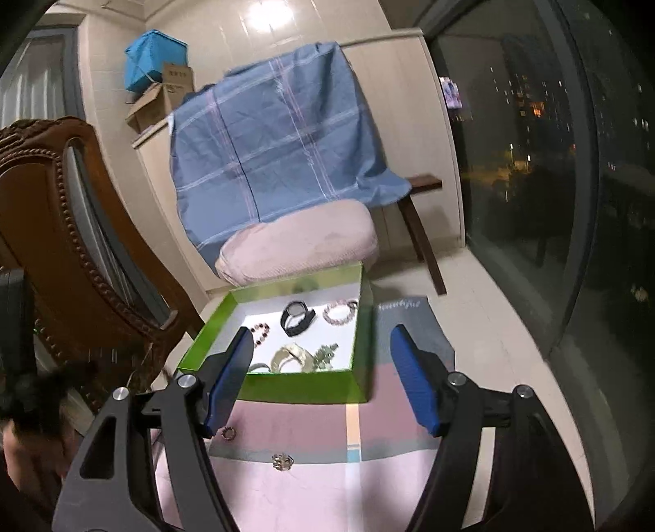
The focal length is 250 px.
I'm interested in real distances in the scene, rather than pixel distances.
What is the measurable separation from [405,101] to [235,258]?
905 mm

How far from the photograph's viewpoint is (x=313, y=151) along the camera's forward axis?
0.968 meters

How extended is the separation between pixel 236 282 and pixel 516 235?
2.932 ft

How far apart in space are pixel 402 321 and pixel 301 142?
868 mm

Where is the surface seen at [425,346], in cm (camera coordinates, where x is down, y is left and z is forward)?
(10.8, -13.6, 30.6)

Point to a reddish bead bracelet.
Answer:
(260, 332)

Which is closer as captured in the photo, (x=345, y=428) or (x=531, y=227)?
(x=345, y=428)

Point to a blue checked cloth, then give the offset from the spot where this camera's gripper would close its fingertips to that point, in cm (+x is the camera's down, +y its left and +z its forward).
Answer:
[278,152], offset (-51.3, 18.8, 83.9)

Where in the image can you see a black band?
(297, 317)

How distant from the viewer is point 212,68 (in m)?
1.045

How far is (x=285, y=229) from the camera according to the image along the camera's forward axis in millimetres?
654

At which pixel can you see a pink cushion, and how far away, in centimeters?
(299,246), 52.8 centimeters

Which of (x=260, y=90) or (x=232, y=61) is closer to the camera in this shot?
(x=260, y=90)

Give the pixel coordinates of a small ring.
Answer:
(228, 433)

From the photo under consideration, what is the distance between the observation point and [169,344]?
1.215 feet

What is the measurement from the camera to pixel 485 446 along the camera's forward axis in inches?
16.20

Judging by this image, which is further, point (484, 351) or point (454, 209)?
point (454, 209)

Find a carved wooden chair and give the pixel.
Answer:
(53, 229)

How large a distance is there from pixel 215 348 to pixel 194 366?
0.066 m

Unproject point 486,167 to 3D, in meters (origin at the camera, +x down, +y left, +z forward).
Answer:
(-0.381, -0.632, 0.773)

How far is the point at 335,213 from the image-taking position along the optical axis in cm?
65.0

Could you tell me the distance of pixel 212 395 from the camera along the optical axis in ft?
0.230

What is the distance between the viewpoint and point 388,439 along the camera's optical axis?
0.210 meters
